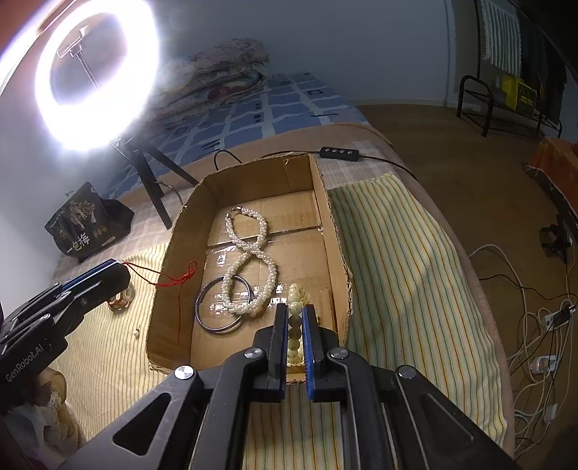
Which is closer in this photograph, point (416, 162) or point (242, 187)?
point (242, 187)

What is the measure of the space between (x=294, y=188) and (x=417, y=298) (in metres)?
0.219

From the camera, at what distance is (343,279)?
16.5cm

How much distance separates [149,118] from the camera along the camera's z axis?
79.7 cm

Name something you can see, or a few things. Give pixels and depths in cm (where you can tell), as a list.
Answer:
- open cardboard box [180, 231]: 24.8 cm
- red cord [188, 276]
- pearl necklace [249, 260]
- striped cloth [397, 260]: 22.2 cm
- cream bead bracelet [294, 307]
- dark metal bangle [202, 318]

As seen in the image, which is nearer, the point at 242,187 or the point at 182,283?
the point at 182,283

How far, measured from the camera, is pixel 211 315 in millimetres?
228

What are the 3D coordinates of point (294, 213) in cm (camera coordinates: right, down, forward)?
(0.6, -4.9, 29.1)

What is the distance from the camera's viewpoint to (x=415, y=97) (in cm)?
124.2

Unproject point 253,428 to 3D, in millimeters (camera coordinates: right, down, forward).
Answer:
(-35, 165, 156)

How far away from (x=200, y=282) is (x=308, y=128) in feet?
1.367

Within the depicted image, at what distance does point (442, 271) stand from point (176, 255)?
300mm

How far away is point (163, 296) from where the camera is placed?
19.7 cm

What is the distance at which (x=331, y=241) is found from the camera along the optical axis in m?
0.217

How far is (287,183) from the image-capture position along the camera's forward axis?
308mm

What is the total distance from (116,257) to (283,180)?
1.175 feet

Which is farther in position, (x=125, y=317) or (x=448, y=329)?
(x=125, y=317)

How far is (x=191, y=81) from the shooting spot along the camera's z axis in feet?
2.383
